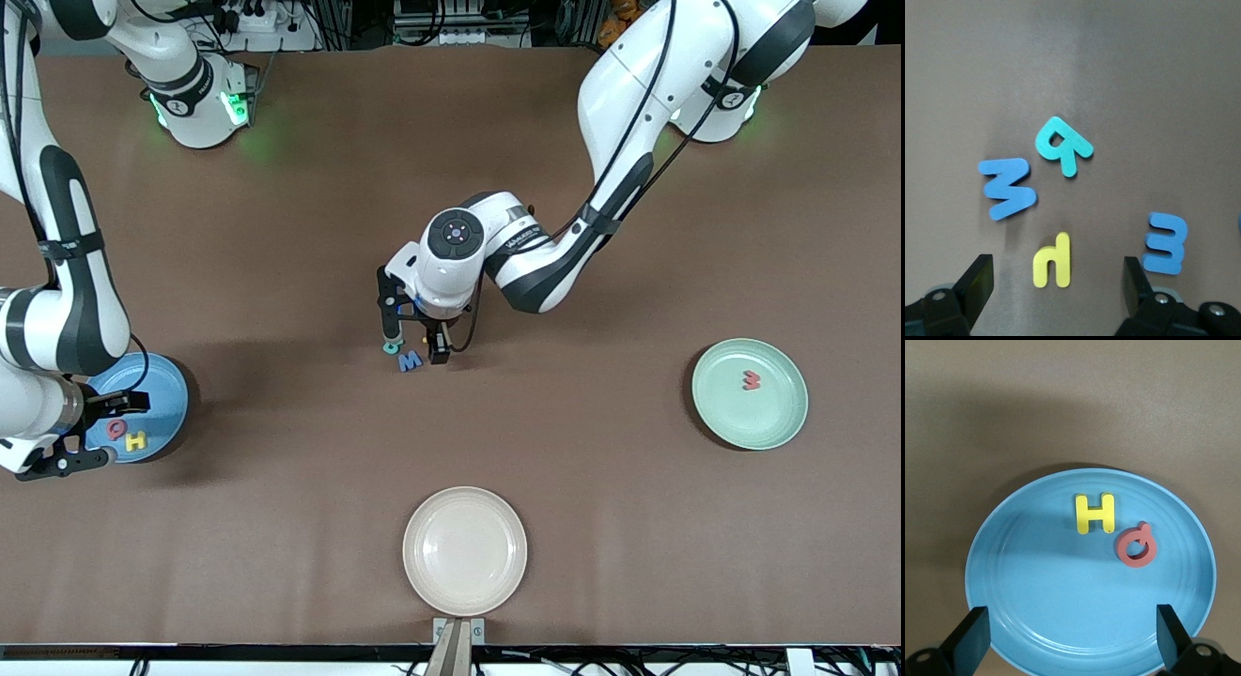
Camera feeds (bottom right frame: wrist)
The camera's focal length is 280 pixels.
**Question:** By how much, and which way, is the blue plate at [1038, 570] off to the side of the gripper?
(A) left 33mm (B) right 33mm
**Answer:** (A)

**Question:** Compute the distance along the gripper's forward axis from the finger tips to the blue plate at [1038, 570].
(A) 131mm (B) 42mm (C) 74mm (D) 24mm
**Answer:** (C)

